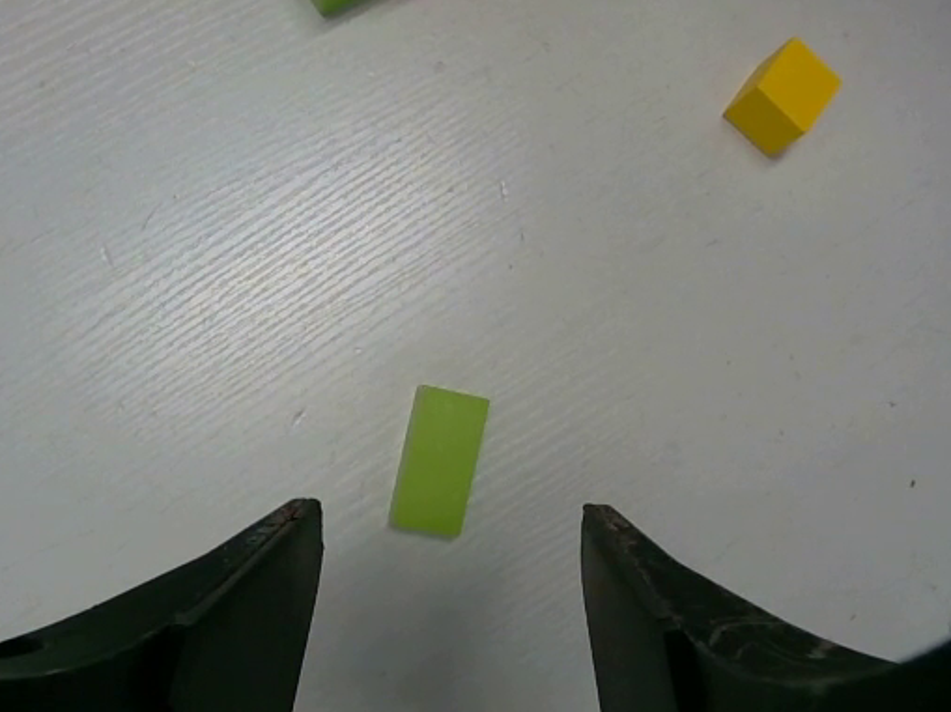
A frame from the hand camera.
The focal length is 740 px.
Input: To shift the view from the yellow cube at 793,85 toward the lime green block at 447,419, should the camera pan right or left?
a) left
b) right
Output: a) left
Input: Is this statement true or false: the lime green block at 447,419 is not to the left of the yellow cube at 793,85?
a) true
b) false
Output: b) false
